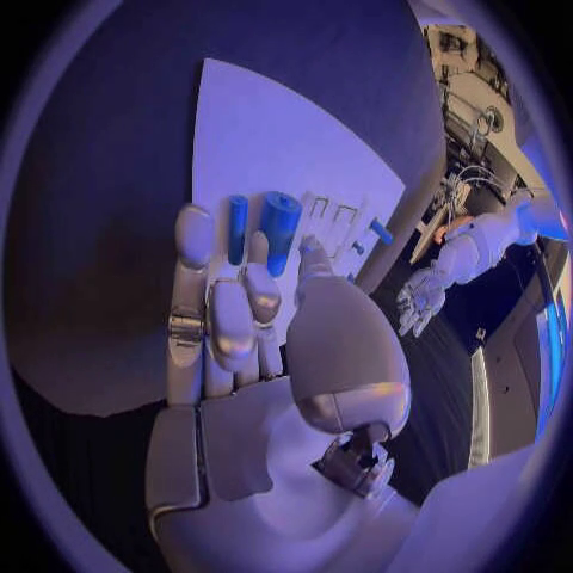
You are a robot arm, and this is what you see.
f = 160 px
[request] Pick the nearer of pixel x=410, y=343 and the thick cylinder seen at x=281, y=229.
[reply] the thick cylinder seen at x=281, y=229
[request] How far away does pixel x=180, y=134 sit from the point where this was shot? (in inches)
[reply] roughly 2.9 inches
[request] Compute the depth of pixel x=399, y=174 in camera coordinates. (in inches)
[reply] roughly 9.1 inches
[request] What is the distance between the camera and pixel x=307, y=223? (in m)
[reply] roughly 0.173 meters
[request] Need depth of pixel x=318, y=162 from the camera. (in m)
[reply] roughly 0.142 meters
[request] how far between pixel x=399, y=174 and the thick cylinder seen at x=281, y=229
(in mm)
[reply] roughly 282 millimeters
